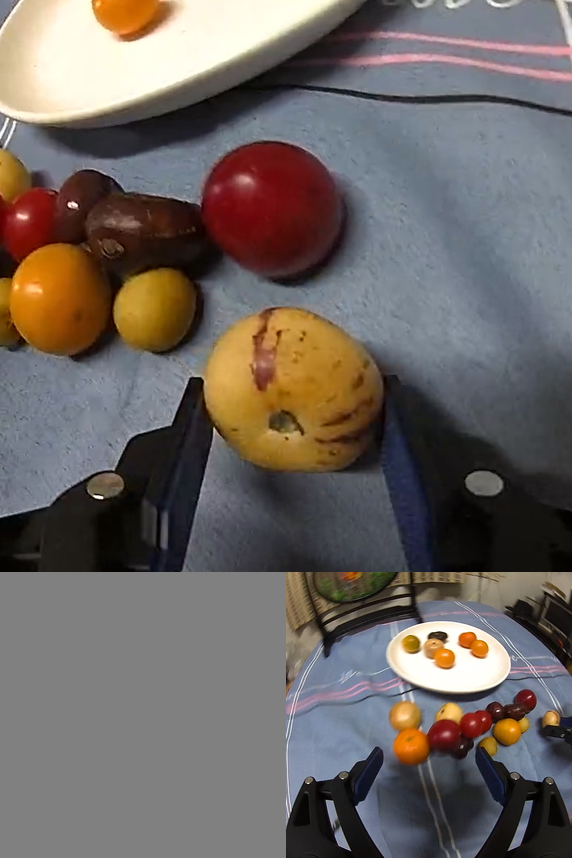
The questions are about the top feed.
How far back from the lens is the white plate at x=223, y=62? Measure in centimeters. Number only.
16.3
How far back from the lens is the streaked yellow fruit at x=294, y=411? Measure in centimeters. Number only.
9.8
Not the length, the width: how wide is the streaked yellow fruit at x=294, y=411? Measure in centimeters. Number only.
4.1
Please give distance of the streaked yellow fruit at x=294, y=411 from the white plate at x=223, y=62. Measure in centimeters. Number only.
12.2
